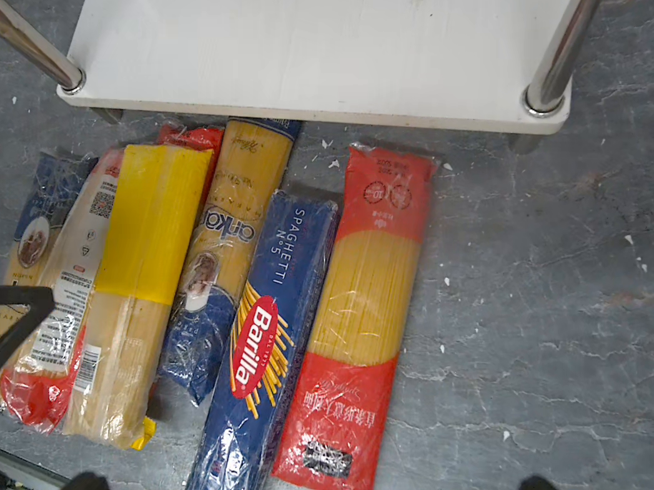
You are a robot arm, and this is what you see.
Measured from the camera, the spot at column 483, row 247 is 15.2 inches away.
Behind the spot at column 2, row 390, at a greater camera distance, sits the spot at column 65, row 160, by 3.6 inches.
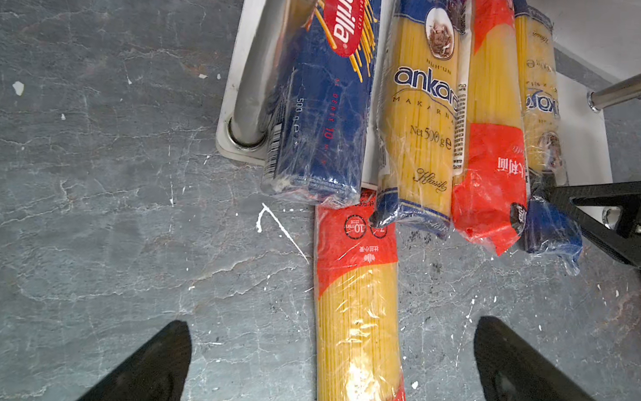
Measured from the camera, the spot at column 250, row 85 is 5.3 inches away.
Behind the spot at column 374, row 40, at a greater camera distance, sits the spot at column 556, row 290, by 7.2 inches.
